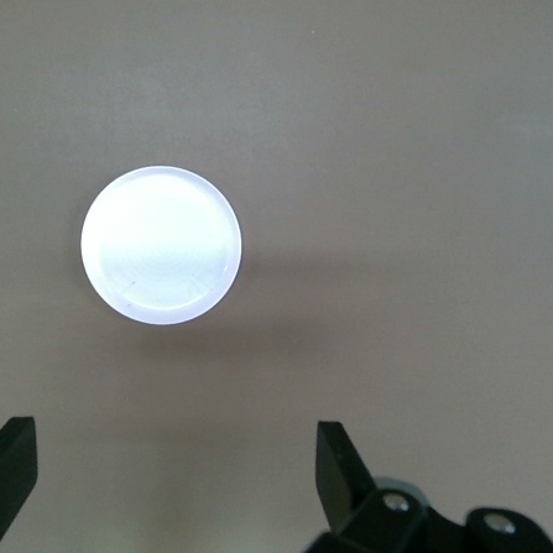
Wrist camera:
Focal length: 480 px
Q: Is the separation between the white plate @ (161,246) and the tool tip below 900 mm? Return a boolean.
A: true
